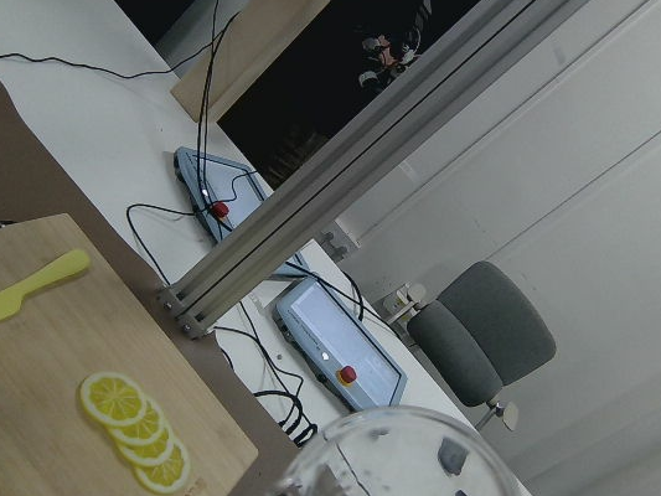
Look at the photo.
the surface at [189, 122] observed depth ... 1.26 m.
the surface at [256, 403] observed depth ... 0.67 m.
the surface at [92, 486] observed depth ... 0.45 m.
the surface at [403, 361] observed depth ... 1.29 m.
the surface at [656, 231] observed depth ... 2.26 m.
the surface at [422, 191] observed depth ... 2.49 m.
